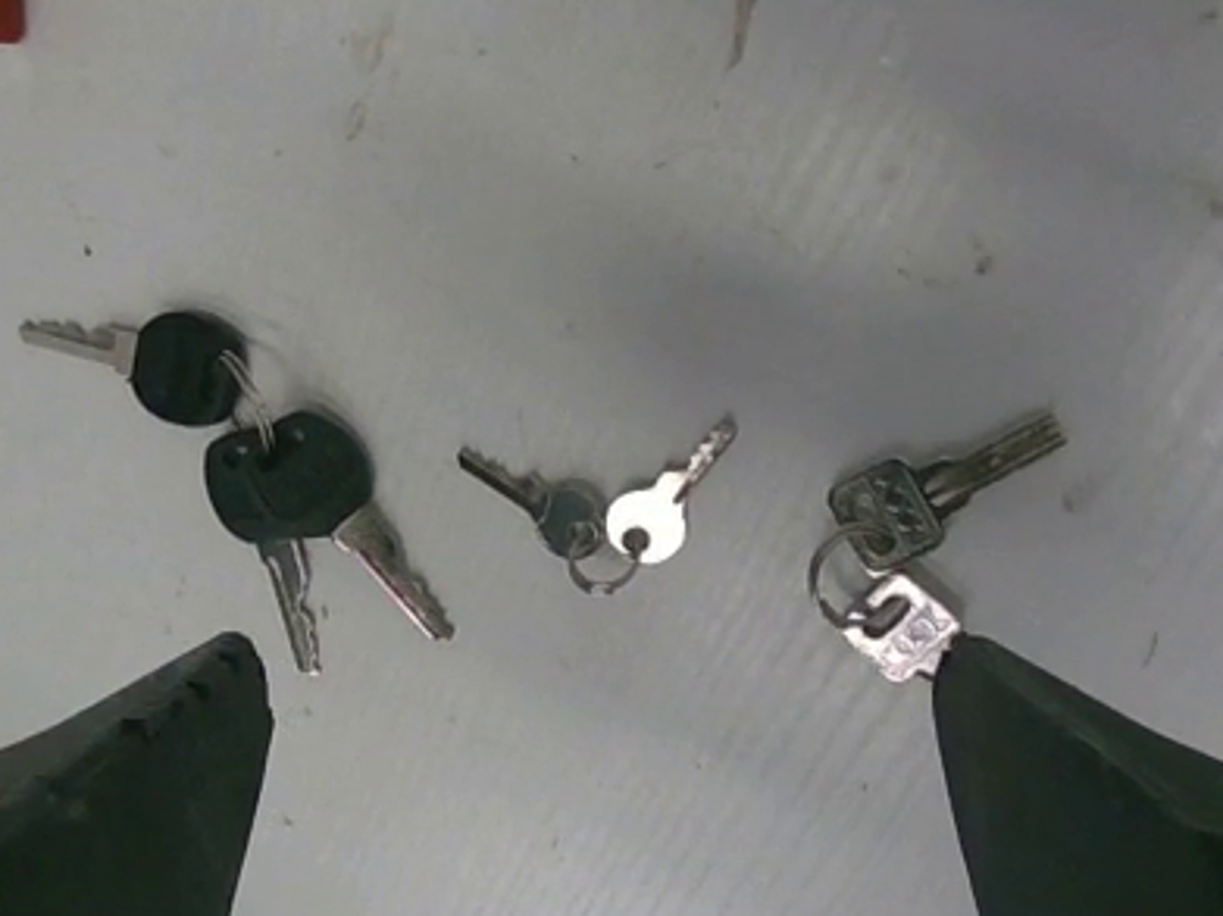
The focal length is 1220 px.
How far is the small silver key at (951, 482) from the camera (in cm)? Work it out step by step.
Real span ≈ 3.6 cm
Opposite edges: (864, 526), (1060, 429)
Span in pixels = √((1060 - 864)² + (526 - 429)²) = 219 px
Depth = focal length · real span / span in pixels = 1220 · 3.6 / 219 = 20.1 cm
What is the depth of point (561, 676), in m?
0.242
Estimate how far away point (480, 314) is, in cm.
22.6
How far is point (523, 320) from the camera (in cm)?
22.4
